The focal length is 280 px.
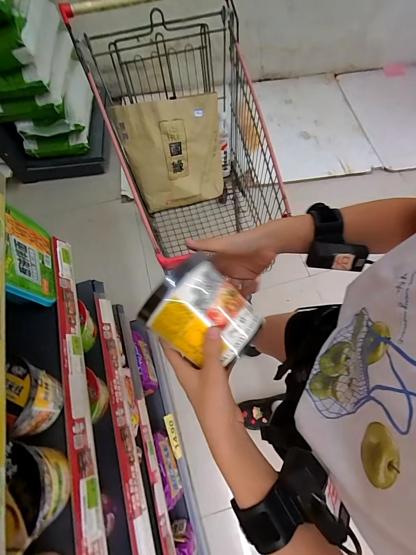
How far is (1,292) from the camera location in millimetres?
356

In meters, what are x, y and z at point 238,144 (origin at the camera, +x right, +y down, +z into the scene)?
(0.115, -0.501, 1.046)

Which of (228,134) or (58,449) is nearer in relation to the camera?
(58,449)

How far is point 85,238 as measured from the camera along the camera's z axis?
1644mm

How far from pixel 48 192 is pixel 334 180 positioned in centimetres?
178.5

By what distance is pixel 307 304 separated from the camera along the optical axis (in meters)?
1.336

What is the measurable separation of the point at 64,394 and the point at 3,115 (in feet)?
5.064

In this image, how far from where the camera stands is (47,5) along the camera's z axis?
1.397 meters

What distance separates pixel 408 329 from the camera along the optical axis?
8.12 inches

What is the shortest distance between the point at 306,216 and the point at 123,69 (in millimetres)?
847

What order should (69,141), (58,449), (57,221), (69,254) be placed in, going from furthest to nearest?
(57,221) → (69,141) → (69,254) → (58,449)

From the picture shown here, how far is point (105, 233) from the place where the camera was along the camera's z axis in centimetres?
167.0

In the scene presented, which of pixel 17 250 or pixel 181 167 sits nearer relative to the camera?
pixel 17 250

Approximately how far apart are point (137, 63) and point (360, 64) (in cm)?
173.2

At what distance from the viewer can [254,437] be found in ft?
3.827

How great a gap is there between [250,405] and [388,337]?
3.402 feet

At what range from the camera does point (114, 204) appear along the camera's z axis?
1.628 m

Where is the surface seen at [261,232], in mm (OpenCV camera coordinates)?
(69, -58, 360)

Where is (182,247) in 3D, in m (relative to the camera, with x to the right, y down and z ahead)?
(-0.092, -0.107, 0.986)

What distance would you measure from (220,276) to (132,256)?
1.538m

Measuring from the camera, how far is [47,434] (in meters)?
0.441

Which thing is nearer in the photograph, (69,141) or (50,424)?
(50,424)

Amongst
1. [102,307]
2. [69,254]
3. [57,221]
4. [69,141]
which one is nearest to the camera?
[69,254]
